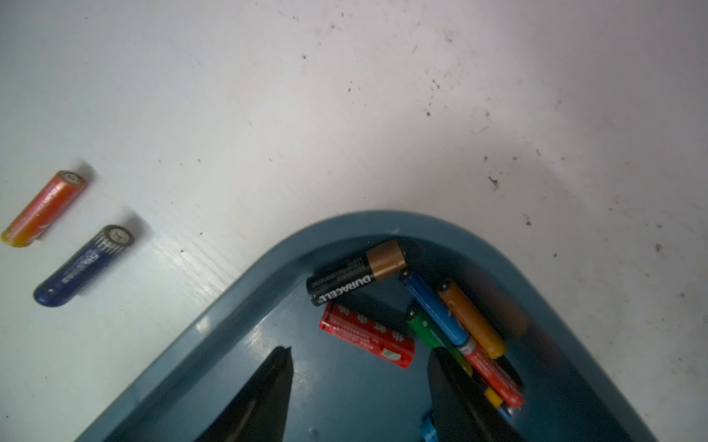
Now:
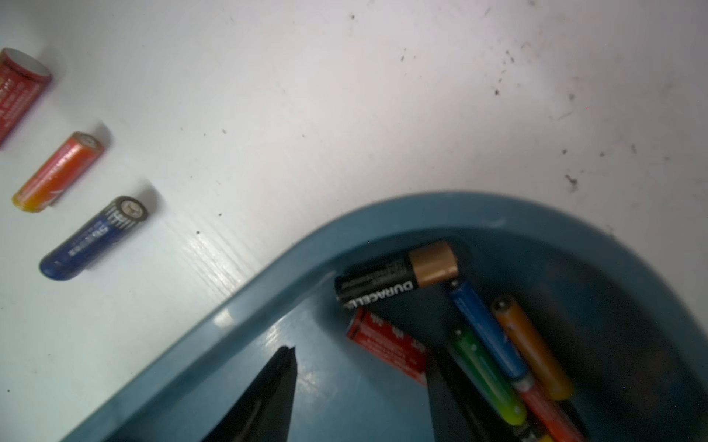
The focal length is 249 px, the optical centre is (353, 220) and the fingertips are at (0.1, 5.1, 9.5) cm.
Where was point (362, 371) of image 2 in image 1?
[337, 356]
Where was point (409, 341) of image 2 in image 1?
[372, 325]
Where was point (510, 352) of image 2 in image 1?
[454, 324]
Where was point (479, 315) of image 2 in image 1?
[427, 297]
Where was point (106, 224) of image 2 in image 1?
[96, 251]
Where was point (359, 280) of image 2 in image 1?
[326, 279]
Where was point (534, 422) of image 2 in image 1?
[478, 378]
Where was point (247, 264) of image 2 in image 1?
[229, 275]
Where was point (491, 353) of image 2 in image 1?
[439, 327]
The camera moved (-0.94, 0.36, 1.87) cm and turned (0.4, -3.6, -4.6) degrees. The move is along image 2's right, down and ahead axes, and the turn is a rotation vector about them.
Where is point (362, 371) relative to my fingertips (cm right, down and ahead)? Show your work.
Same point in image 1: (337, 356)
Lens distortion: small
Without the rotation = (337, 356) rotated by (-0.4, 3.6, 4.6) degrees = (342, 357)
Shift in x = 342 - 362 = -20 px
Pixels from centre = 342 - 353 = -11 px
Depth = (focal length × move right - pixels from centre × move ahead) / shift = (249 × (-0.94) - (-11) × 1.87) / (-20) = (-234.06 - (-20.57)) / (-20) = -213.49 / (-20) = 10.7 cm
Right of the camera ≈ 0.4 cm
Down from the camera ≈ 6.1 cm
Offset = (right, down, depth) - fingertips = (0.4, 6.1, 10.7) - (0.1, 5.1, 9.5) = (0.3, 1.0, 1.2) cm
Would closing now pinch that exact spot? maybe
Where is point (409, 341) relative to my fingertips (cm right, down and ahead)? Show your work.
Same point in image 1: (372, 325)
Lens distortion: small
Without the rotation = (372, 325) rotated by (-0.4, 3.6, 4.6) degrees = (379, 329)
Shift in x = 379 - 409 = -30 px
Pixels from centre = 379 - 353 = 26 px
Depth = (focal length × move right - pixels from centre × move ahead) / shift = (249 × (-0.94) - 26 × 1.87) / (-30) = (-234.06 - 48.62) / (-30) = -282.68 / (-30) = 9.4 cm
Right of the camera ≈ 2.1 cm
Down from the camera ≈ 4.3 cm
Offset = (right, down, depth) - fingertips = (2.1, 4.3, 9.4) - (0.1, 5.1, 9.5) = (2.0, -0.8, -0.1) cm
Would closing now pinch that exact spot? maybe
